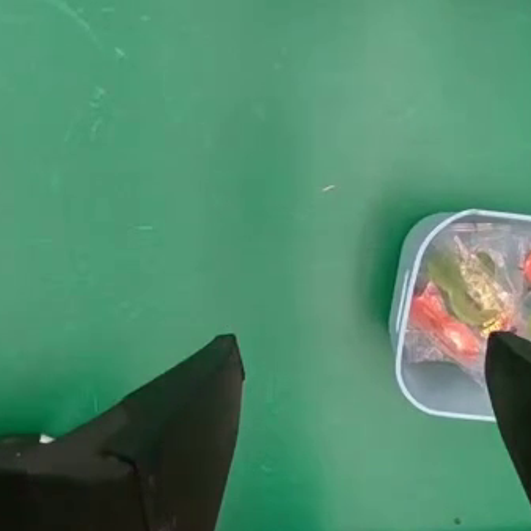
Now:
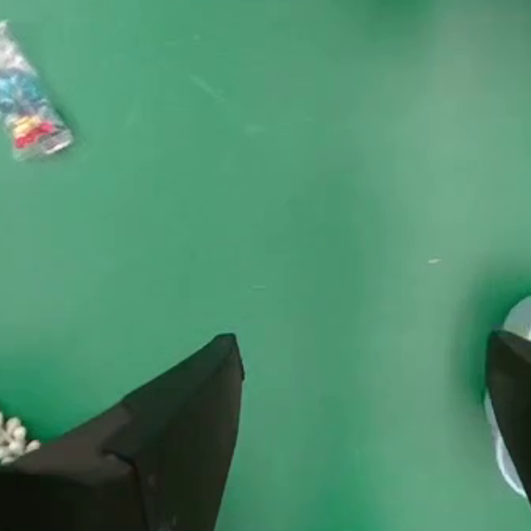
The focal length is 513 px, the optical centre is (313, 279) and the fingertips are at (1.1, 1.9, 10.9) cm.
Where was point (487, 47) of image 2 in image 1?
out of view
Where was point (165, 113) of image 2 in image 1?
[19, 39]
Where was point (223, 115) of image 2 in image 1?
[89, 41]
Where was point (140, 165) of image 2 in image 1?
out of view
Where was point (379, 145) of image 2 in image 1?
[264, 69]
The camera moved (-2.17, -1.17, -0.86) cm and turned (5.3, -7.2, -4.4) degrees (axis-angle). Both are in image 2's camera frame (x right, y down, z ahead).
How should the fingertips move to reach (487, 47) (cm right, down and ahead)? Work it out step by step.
In image 1: out of view, so can't triangulate
Depth ≈ 27.2 cm
Right of the camera = (x - centre x) * depth / focal length = (487 - 313) * 27.2 / 513 = 9.2 cm
Down from the camera = (y - centre y) * depth / focal length = (47 - 279) * 27.2 / 513 = -12.3 cm
Offset = (right, down, depth) - fingertips = (9.2, -12.3, 27.2) - (1.1, 1.9, 10.9) = (8.1, -14.2, 16.3) cm
Between the fingers? no
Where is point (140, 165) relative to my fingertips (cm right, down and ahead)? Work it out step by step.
In image 1: out of view, so can't triangulate
Depth ≈ 29.2 cm
Right of the camera = (x - centre x) * depth / focal length = (140 - 313) * 29.2 / 513 = -9.8 cm
Down from the camera = (y - centre y) * depth / focal length = (165 - 279) * 29.2 / 513 = -6.5 cm
Offset = (right, down, depth) - fingertips = (-9.8, -6.5, 29.2) - (1.1, 1.9, 10.9) = (-10.9, -8.4, 18.3) cm
Between the fingers? no
